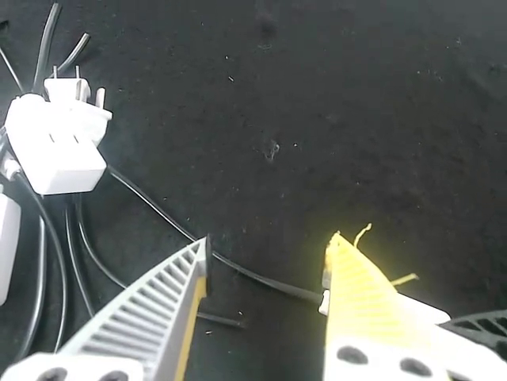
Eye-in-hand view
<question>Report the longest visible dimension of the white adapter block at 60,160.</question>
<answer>2.3 inches</answer>
